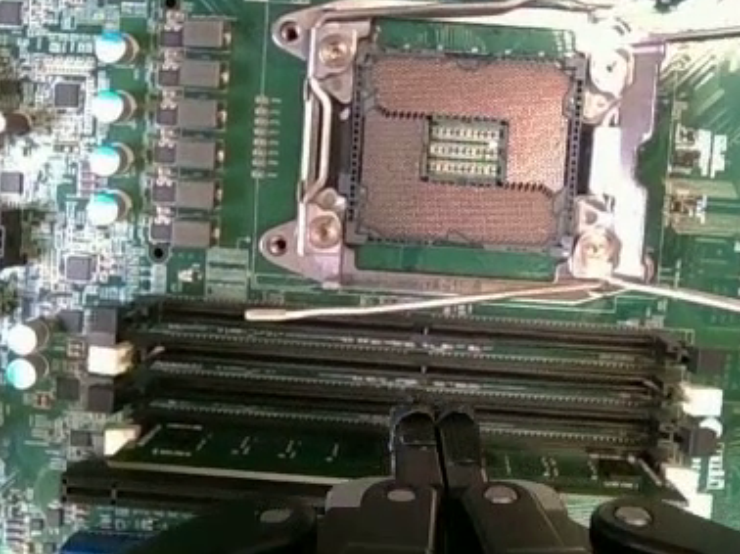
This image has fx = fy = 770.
Where along the depth axis is point column 177, row 130, counting from the camera? Answer in centimeters.
Answer:
20.1
From the camera, how far is point column 85, row 494? Answer in centimeters.
Answer:
20.8
What distance separates point column 576, row 155 from the camera? Answer in centimeters.
Answer:
19.7
From where this photo was taken, how far away is point column 292, row 421? Answer in centimeters.
Answer:
21.0
